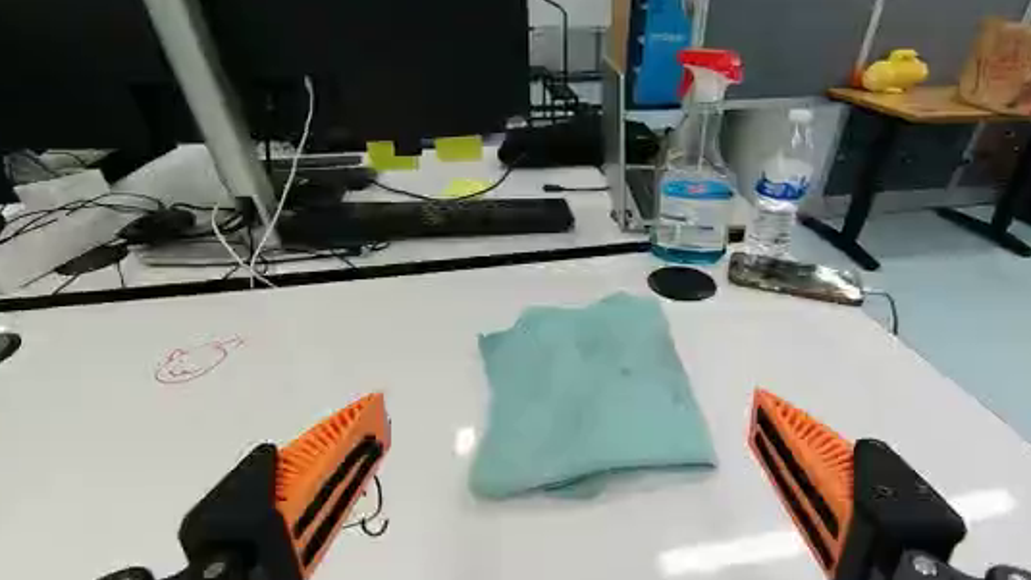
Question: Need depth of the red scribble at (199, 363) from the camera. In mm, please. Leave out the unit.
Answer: 482

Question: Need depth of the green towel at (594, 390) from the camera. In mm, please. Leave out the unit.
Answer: 406

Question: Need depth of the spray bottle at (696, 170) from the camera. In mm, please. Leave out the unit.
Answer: 592

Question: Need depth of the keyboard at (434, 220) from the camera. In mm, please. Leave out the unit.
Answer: 715

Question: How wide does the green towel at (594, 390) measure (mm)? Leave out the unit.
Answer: 190

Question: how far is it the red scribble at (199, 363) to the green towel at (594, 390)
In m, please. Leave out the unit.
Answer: 0.420

